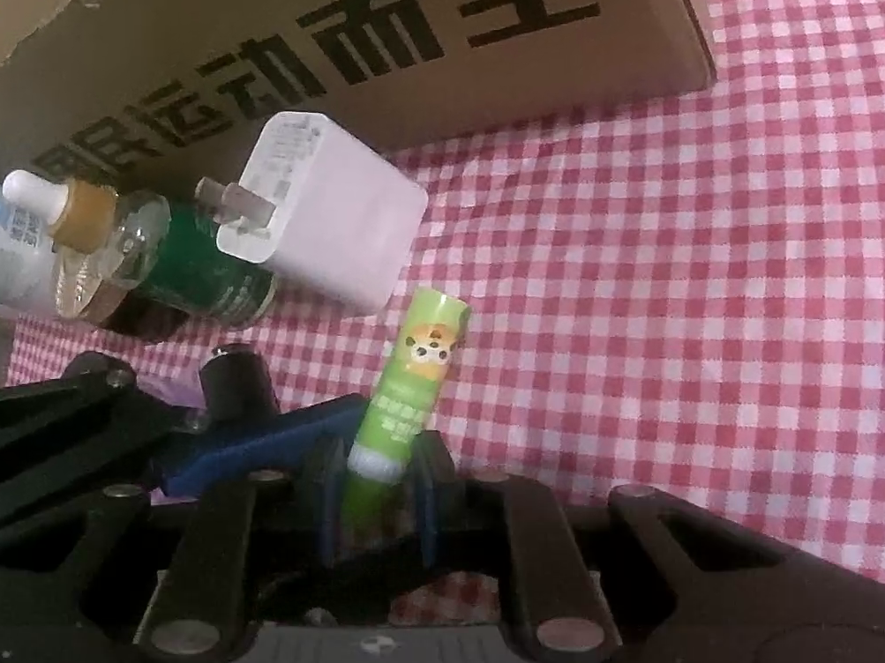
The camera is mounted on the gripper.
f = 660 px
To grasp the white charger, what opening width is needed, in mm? 52
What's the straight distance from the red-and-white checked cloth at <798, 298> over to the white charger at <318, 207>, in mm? 114
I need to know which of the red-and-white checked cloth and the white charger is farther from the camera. white charger
